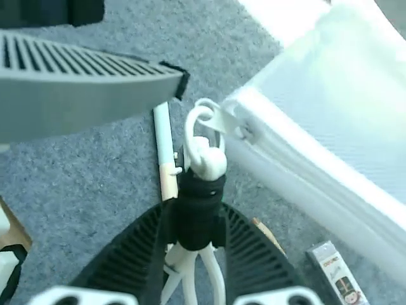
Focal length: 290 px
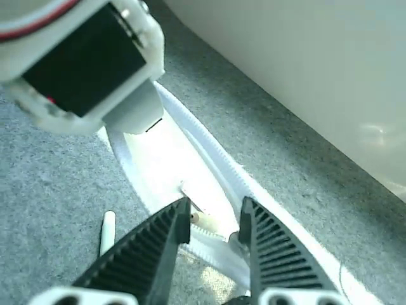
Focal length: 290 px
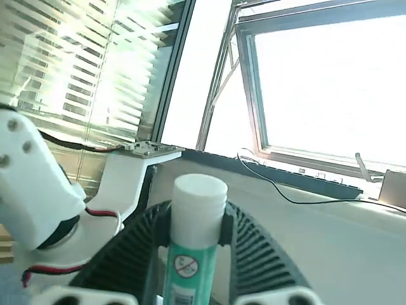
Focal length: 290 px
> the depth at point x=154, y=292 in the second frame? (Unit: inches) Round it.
3
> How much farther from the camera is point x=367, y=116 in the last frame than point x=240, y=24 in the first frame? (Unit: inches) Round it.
21
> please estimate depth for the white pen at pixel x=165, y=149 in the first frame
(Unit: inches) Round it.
8
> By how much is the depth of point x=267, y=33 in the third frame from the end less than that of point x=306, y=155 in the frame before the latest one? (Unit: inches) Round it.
6
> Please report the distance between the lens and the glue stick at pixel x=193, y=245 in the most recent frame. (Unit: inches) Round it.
4
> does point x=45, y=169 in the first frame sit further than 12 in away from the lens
No
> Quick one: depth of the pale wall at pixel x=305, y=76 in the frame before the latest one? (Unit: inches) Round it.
18
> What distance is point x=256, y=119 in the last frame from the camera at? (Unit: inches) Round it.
40
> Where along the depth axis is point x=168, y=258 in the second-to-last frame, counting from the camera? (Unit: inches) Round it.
4
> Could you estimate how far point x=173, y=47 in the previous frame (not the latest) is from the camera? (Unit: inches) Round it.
19
